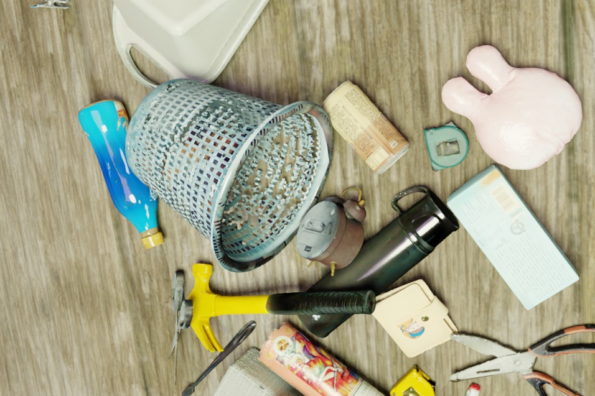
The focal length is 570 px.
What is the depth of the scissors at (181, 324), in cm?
85.8
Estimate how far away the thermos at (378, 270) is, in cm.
77.0
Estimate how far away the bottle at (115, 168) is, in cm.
83.2
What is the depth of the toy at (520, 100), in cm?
68.4
